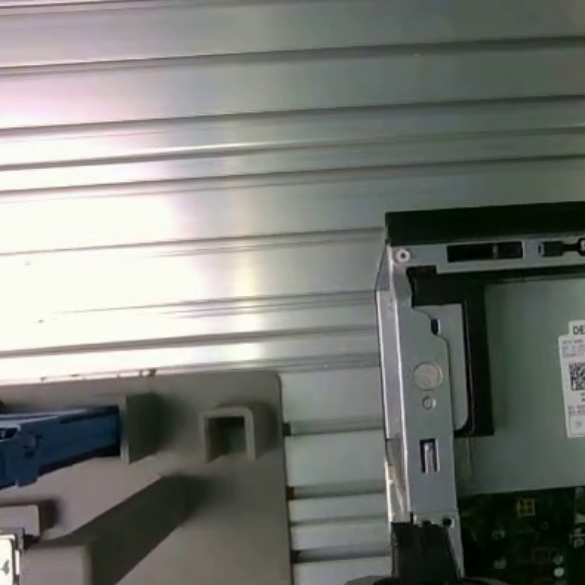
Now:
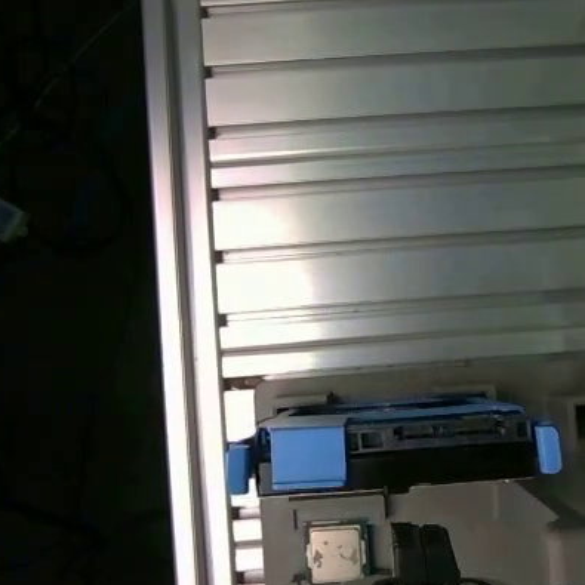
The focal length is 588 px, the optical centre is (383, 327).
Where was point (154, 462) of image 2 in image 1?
hidden
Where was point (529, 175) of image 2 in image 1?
[213, 185]
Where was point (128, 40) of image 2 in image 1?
hidden
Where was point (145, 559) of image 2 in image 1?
hidden
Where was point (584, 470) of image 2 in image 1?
[255, 482]
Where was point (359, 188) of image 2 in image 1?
[42, 199]
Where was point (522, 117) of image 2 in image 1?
[208, 127]
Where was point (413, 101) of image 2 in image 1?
[99, 111]
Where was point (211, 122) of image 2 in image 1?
out of view
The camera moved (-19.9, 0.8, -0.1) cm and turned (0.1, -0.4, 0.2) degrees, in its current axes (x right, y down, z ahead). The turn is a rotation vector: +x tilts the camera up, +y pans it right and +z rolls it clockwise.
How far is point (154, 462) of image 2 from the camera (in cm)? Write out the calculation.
Same point in image 1: hidden, so can't triangulate
Depth by eye ≈ 116.8 cm
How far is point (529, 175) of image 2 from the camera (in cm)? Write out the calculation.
Same point in image 1: (213, 185)
Lens distortion: small
Without the rotation = (213, 185) rotated by (-0.1, 0.4, -0.2) degrees = (217, 187)
Parallax in x = 217 - 529 = -312 px
Pixels from centre = 217 - 383 = -166 px
Depth = (focal length × move right - pixels from centre × move ahead) / parallax = (588 × (-19.9) - (-166) × (-0.1)) / (-312) = (-11701.2 - 16.6) / (-312) = -11717.8 / (-312) = 37.6 cm
